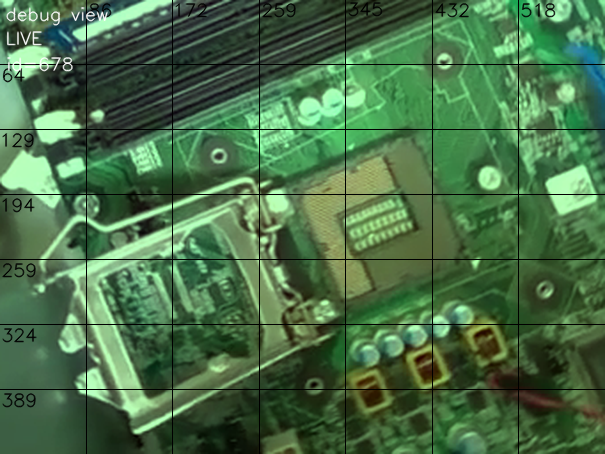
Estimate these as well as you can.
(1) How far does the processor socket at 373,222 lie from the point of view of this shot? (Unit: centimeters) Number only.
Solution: 22
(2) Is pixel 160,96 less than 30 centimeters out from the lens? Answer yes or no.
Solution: yes
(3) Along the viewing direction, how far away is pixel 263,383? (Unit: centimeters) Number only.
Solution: 22
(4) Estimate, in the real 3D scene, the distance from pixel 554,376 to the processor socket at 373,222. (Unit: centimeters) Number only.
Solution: 7
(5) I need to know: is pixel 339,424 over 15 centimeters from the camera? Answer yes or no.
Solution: yes
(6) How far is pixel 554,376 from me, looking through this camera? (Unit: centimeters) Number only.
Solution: 22
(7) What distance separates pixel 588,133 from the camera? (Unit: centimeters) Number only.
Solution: 22
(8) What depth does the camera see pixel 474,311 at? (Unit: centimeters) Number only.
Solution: 22
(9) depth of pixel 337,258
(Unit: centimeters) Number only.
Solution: 21
